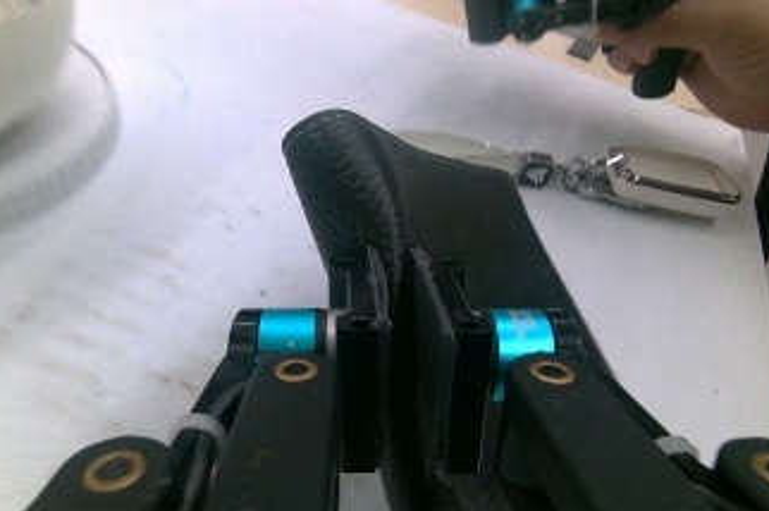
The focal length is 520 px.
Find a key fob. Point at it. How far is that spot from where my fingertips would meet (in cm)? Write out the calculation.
Where the fingertips would meet: pixel (390, 320), depth ≈ 11.4 cm
Key fob: pixel (674, 182), depth ≈ 25.4 cm
Forward = object depth − fingertip depth = 25.4 − 11.4 = 14.0 cm
Right of the fingertips ≈ 15.2 cm
Down from the fingertips ≈ -5.9 cm
Straight-line distance = √(forward² + right² + down²) = √(14.0² + 15.2² + (-5.9)²) = 21.5 cm
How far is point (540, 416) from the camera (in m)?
0.064
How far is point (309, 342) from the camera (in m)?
0.087
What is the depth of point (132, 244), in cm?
20.1
